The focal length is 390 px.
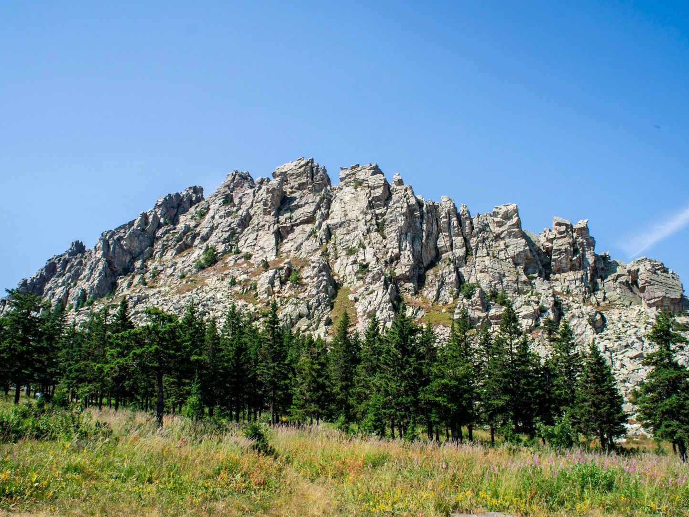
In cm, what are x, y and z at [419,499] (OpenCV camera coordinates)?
(147, 472, 755)

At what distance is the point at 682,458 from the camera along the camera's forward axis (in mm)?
12160

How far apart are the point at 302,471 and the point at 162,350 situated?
53.8 feet

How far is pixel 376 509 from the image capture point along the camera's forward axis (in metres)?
7.12

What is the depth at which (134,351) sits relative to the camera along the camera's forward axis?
72.0ft

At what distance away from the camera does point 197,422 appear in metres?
12.7

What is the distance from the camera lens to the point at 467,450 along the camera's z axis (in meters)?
11.1

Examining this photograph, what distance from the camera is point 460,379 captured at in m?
37.1

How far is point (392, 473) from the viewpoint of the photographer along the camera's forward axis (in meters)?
8.75

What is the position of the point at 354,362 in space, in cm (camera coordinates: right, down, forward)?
(164, 1652, 6094)

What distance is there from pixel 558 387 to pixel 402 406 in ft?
87.8

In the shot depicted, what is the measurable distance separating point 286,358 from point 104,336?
24.8 metres

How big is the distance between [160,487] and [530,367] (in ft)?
164

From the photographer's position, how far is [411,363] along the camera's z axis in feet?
110

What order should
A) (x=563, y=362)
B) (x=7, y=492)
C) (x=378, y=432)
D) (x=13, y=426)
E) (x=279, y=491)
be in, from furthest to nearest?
(x=563, y=362)
(x=378, y=432)
(x=13, y=426)
(x=279, y=491)
(x=7, y=492)

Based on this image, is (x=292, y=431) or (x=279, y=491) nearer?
(x=279, y=491)

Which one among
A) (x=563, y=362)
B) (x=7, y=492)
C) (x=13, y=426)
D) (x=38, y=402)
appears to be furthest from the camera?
(x=563, y=362)

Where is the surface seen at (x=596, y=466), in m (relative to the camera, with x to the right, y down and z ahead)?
(5.70, 4.72, 8.66)

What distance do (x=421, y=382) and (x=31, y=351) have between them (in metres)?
35.9

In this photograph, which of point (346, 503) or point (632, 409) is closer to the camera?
point (346, 503)

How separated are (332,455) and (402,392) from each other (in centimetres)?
2384

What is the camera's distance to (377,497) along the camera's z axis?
7.65 m
